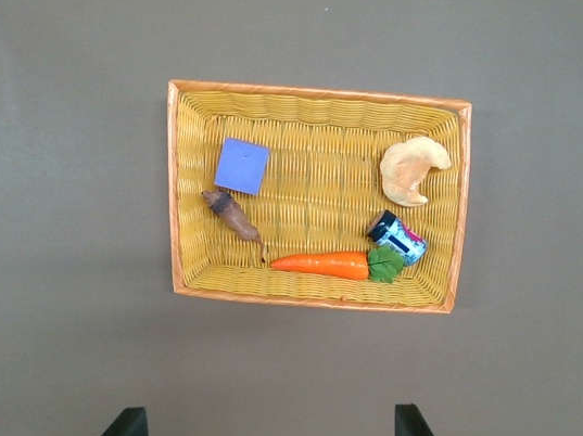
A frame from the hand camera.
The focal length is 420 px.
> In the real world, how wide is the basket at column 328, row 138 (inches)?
15.6
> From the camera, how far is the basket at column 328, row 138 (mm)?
602
